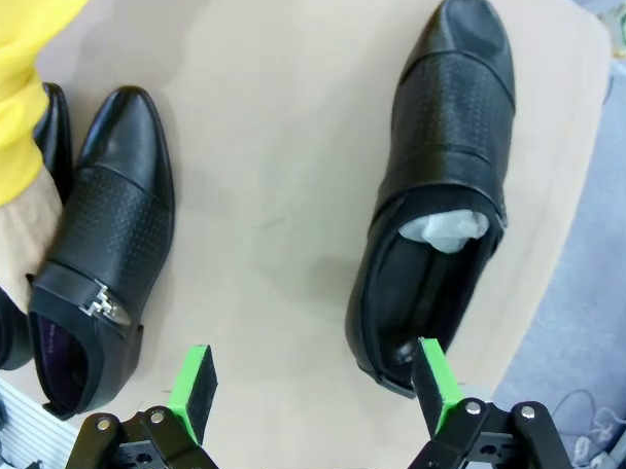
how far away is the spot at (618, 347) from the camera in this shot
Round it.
About 115cm.
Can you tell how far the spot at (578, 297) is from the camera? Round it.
The spot at (578, 297) sits about 114cm away.
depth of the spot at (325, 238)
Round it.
Its depth is about 28cm.
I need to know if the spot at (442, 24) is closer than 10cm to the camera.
No
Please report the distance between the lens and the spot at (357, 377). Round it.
It's 30cm away.
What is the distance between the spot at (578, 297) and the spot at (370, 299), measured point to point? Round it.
Looks like 135cm.
